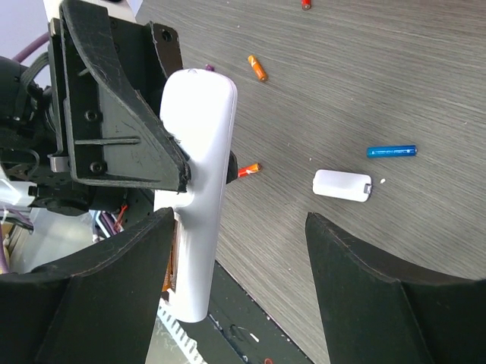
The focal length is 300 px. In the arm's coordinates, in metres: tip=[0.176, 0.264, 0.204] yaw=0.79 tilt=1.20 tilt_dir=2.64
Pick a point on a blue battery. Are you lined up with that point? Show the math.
Blue battery: at (392, 151)
Going straight down, the gripper lands at: (347, 237)
Error right in the image ≈ 0.051 m
Error up in the image ≈ 0.078 m
Image right, in the arm's axes = (cos(yaw), sin(yaw)) = (cos(0.79), sin(0.79)) = (0.704, 0.710)
Image up, in the arm's axes = (-sin(yaw), cos(yaw)) = (-0.710, 0.704)
Move = error right × image right + error up × image up = 0.051 × (0.704, 0.710) + 0.078 × (-0.710, 0.704) = (-0.019, 0.091) m
Target = tip + move = (0.176, 0.264) + (-0.019, 0.091) = (0.157, 0.355) m
Distance to move = √((-0.019)² + 0.091²) = 0.093 m
Lined up (within 0.02 m)? 0.093 ≥ 0.02, so no
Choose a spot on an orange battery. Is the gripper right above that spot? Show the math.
Orange battery: at (255, 64)
Going straight down, the gripper lands at: (347, 237)
Error right in the image ≈ -0.097 m
Error up in the image ≈ 0.224 m
Image right, in the arm's axes = (cos(yaw), sin(yaw)) = (cos(0.79), sin(0.79)) = (0.704, 0.710)
Image up, in the arm's axes = (-sin(yaw), cos(yaw)) = (-0.710, 0.704)
Move = error right × image right + error up × image up = -0.097 × (0.704, 0.710) + 0.224 × (-0.710, 0.704) = (-0.227, 0.089) m
Target = tip + move = (0.176, 0.264) + (-0.227, 0.089) = (-0.051, 0.353) m
Distance to move = √((-0.227)² + 0.089²) = 0.244 m
Lined up (within 0.02 m)? 0.244 ≥ 0.02, so no
